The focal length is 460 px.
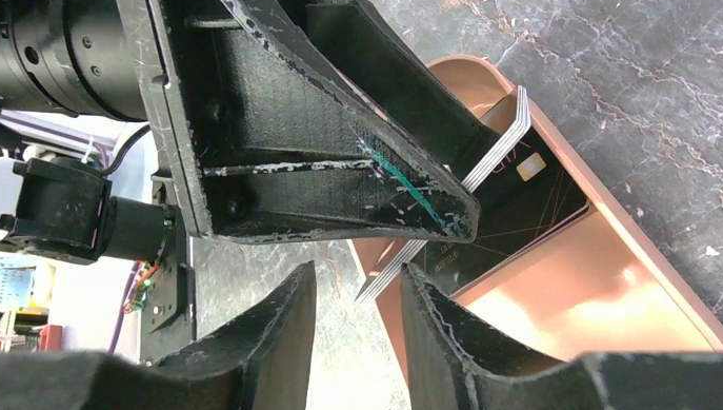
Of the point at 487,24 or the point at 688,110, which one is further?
the point at 487,24

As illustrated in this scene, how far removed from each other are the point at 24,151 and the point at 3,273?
309.8cm

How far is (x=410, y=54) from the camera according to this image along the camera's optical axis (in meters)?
0.178

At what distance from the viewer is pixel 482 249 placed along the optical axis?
0.657 ft

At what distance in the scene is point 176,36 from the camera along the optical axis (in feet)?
0.373

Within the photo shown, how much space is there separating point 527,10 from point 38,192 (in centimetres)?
40.0

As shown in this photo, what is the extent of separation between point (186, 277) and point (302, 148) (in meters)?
0.359

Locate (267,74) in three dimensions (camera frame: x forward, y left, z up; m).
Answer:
(0.126, 0.026, 0.036)

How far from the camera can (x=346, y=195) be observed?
0.448ft

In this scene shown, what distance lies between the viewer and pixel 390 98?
18.3 centimetres

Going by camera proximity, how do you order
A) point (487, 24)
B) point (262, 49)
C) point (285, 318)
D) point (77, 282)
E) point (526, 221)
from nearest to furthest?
point (285, 318) < point (262, 49) < point (526, 221) < point (487, 24) < point (77, 282)

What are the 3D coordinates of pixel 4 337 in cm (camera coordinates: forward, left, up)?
(296.8, 236.9, -88.1)

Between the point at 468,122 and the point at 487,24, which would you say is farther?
the point at 487,24

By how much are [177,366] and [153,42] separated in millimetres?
85

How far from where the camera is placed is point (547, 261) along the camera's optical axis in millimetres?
189

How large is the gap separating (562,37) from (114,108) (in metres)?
0.194

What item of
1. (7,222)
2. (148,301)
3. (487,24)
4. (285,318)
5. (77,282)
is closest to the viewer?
(285,318)

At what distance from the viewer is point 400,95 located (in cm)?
18.2

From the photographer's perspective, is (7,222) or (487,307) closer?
(487,307)

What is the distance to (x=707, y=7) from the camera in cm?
17.2

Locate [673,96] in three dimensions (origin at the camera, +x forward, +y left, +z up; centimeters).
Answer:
(17.3, -11.9, 4.1)

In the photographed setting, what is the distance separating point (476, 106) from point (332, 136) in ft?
0.397

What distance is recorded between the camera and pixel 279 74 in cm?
12.5
